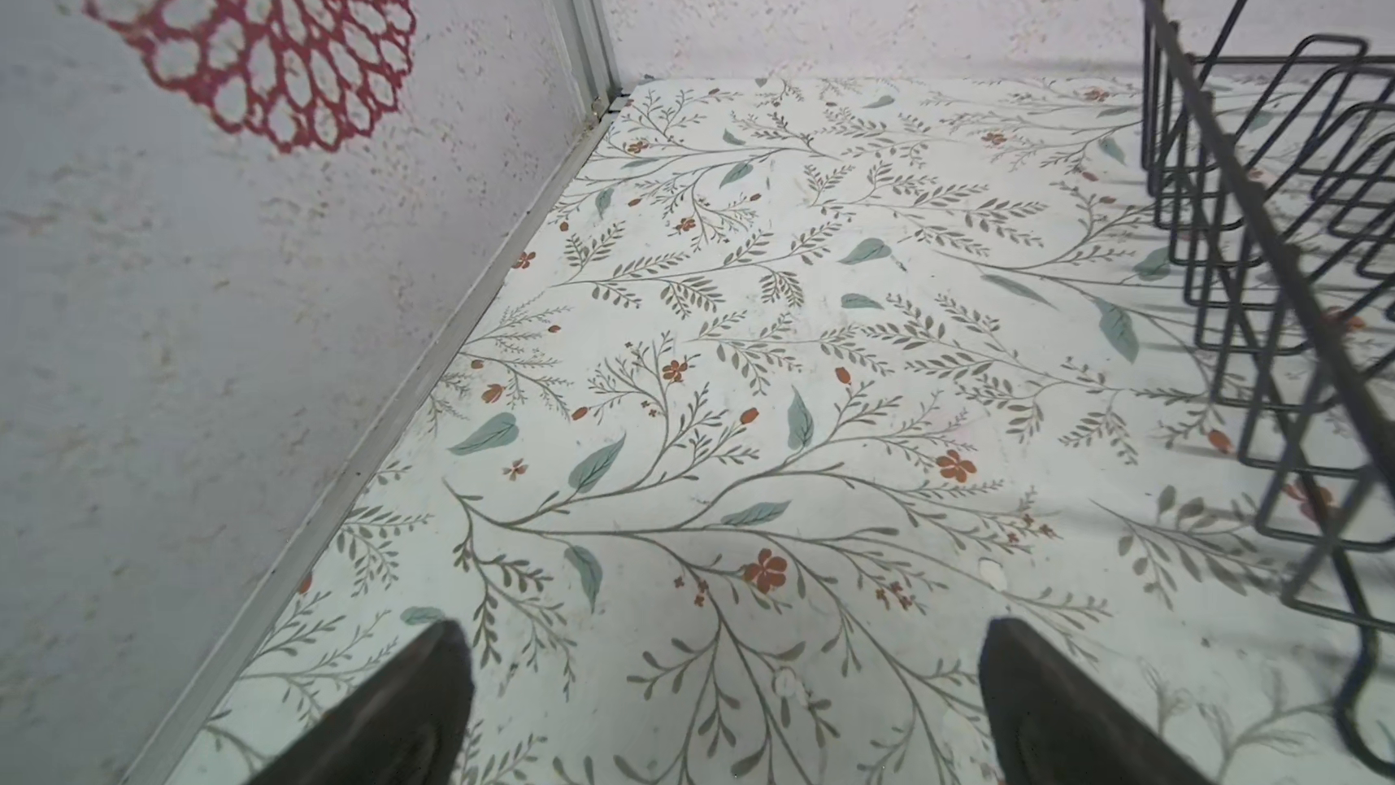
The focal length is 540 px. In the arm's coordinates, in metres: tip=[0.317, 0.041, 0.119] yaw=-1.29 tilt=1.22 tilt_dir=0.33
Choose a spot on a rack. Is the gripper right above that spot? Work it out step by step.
Rack: at (1358, 199)
Where the gripper would land: (773, 760)
Gap right in the image ~ 0.280 m
Gap up in the image ~ 0.181 m
Image right, in the arm's axes = (cos(yaw), sin(yaw)) = (cos(-1.29), sin(-1.29)) = (0.277, -0.961)
Image up, in the arm's axes = (-sin(yaw), cos(yaw)) = (0.961, 0.277)
Move = gap right * image right + gap up * image up = 0.280 * (0.277, -0.961) + 0.181 * (0.961, 0.277) = (0.252, -0.219) m
Target = tip + move = (0.317, 0.041) + (0.252, -0.219) = (0.569, -0.178) m
Distance to move = sqrt(0.252**2 + (-0.219)**2) = 0.334 m
Lined up (within 0.02 m)? 0.334 >= 0.02, so no
